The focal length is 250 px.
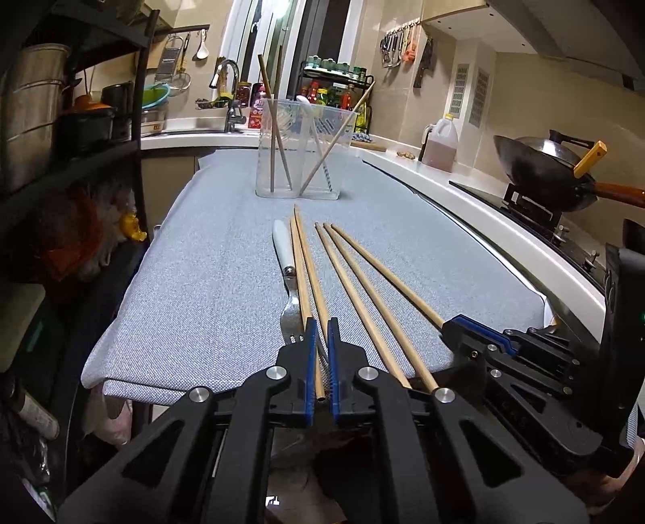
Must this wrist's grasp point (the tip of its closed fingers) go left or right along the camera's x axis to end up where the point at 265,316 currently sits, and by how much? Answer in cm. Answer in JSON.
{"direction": "left", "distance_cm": 4.0}

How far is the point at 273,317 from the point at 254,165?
0.497 meters

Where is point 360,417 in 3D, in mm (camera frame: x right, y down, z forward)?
(12, 49, 66)

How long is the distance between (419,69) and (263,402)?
121.8 centimetres

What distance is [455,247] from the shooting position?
33.5 cm

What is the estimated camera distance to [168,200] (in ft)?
2.525

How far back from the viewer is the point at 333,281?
0.217 metres

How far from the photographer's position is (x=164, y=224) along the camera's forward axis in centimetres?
26.1

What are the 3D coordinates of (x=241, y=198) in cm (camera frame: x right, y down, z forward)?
(-12.3, -9.7, 35.3)

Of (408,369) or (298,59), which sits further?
(298,59)

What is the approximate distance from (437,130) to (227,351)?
3.484ft

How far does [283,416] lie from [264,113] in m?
0.365

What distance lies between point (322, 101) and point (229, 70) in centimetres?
56.0

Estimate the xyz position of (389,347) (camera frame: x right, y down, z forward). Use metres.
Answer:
(0.046, 0.059, 0.160)

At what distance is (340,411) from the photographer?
2.64 inches

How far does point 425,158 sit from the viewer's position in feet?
2.973

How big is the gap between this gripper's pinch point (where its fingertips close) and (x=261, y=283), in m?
0.083

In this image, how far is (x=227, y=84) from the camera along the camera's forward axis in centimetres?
101.7

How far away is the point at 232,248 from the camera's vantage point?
23.3cm

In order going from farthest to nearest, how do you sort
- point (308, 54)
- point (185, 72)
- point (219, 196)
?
point (308, 54)
point (185, 72)
point (219, 196)

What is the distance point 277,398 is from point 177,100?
1.507 m

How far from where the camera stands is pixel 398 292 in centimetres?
21.9

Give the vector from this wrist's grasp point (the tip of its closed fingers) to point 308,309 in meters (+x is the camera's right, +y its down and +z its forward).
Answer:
(-0.010, -0.001, 0.043)

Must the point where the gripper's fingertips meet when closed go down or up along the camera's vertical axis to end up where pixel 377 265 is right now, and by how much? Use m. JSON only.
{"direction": "up", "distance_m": 0.032}

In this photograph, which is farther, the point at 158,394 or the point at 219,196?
the point at 219,196

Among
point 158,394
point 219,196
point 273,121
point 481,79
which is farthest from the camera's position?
point 481,79

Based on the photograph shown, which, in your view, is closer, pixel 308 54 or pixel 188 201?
pixel 188 201
